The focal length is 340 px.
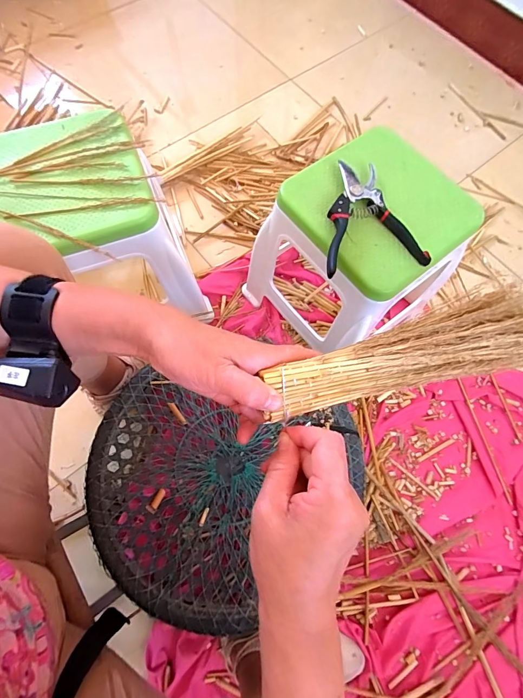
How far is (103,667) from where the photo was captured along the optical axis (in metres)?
0.356

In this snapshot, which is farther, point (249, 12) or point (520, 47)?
point (249, 12)

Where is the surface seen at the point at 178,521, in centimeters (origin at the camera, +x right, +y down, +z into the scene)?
(-10.8, 22.4, 44.4)

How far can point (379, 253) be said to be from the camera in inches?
19.00

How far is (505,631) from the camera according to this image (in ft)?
1.982

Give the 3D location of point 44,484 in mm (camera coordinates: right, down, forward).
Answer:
(-261, 162, 411)

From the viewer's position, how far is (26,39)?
1.104m

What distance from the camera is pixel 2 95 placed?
1.011 m

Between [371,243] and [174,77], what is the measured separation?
0.946 metres

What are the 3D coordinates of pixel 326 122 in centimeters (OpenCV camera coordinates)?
(18.6, -64.5, 97.8)

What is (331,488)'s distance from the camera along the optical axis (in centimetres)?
20.9

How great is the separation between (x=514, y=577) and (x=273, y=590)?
680mm

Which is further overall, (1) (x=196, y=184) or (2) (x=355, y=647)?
(1) (x=196, y=184)

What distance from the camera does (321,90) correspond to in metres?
1.042

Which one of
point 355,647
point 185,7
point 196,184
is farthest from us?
point 185,7

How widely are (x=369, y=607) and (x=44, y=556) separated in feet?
1.740

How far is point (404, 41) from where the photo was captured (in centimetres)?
110.5

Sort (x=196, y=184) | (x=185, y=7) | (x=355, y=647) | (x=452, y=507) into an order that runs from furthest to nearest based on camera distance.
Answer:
(x=185, y=7)
(x=196, y=184)
(x=452, y=507)
(x=355, y=647)

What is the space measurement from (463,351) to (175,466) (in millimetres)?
375

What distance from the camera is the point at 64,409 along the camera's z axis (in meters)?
0.718

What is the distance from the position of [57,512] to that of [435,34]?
1.697 m

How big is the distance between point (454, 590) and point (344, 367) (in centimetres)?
60.3

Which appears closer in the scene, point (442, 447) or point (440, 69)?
point (442, 447)
